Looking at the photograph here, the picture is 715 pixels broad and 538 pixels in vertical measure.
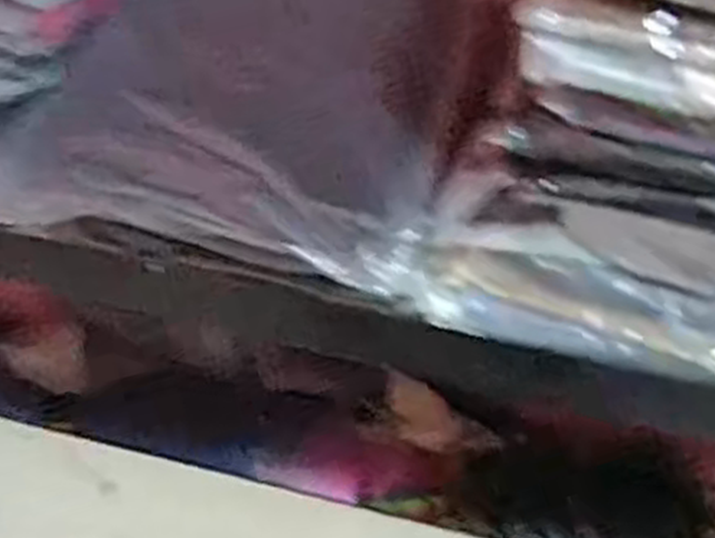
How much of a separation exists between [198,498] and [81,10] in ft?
1.282

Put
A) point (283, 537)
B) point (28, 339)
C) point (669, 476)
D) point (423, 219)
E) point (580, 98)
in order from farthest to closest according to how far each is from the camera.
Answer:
point (28, 339)
point (669, 476)
point (283, 537)
point (423, 219)
point (580, 98)

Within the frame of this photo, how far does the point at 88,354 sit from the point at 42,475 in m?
0.620

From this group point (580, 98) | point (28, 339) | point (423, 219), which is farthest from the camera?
point (28, 339)

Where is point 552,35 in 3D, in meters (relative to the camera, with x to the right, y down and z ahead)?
(0.105, -0.126, 0.546)

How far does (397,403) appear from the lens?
130.0 cm

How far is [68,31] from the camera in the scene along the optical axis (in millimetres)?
730

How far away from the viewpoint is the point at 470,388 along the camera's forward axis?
1.286 meters

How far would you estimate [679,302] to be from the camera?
2.056 feet

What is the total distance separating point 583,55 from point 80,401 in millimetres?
1072

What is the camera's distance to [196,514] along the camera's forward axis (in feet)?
2.682

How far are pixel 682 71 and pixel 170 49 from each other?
348 mm

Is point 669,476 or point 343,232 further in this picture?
point 669,476

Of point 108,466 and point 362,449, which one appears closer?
point 108,466

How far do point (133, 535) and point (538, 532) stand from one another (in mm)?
611

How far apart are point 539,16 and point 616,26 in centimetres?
4.3

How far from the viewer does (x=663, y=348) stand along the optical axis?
0.638 metres

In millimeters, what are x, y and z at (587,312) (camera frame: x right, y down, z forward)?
(147, 28, 647)

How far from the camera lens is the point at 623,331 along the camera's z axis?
64.1 centimetres

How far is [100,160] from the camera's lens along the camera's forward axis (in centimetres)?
65.2

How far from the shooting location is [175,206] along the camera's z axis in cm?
63.6

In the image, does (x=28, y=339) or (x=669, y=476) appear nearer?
(x=669, y=476)

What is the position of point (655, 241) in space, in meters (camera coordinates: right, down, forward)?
(0.181, -0.017, 0.617)
